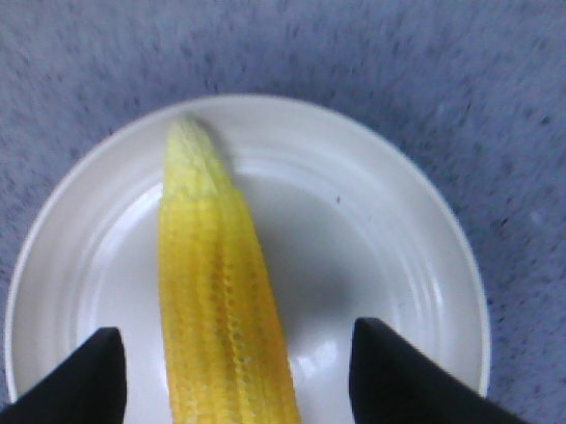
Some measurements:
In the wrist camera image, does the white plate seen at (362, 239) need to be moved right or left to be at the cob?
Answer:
left
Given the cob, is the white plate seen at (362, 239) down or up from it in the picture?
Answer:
up
